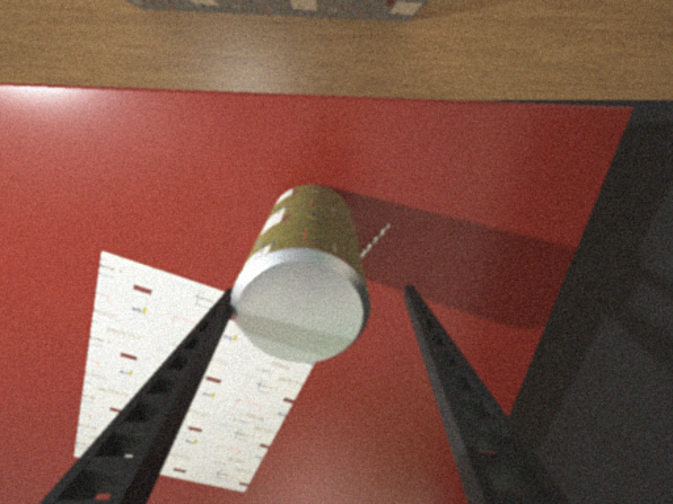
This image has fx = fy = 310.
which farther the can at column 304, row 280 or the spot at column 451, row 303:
The spot at column 451, row 303
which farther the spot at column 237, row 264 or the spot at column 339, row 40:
The spot at column 339, row 40
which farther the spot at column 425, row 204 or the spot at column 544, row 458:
The spot at column 544, row 458
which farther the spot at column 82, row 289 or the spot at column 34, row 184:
The spot at column 82, row 289
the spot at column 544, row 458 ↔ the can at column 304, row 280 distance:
61.3 centimeters
